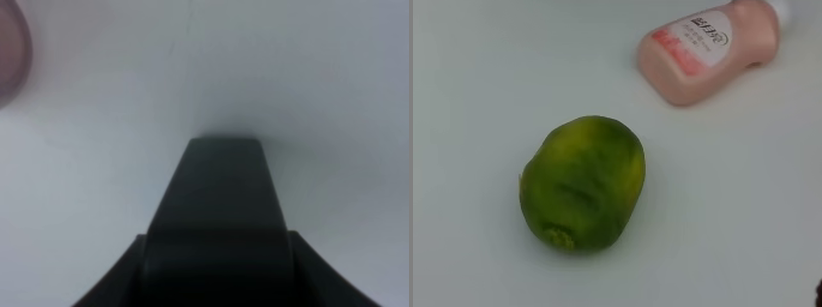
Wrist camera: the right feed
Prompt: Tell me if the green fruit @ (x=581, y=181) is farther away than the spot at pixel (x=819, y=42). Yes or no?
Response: no

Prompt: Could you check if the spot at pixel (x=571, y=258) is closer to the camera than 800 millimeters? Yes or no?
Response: yes

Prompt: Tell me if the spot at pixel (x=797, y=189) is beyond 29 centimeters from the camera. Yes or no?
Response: yes

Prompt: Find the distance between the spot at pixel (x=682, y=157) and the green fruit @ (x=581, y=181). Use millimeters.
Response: I get 94 millimeters.

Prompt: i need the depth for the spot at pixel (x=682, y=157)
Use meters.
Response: The camera is 0.433 meters from the spot at pixel (x=682, y=157).

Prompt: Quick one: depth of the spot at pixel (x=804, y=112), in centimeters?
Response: It's about 46.4 centimeters away.

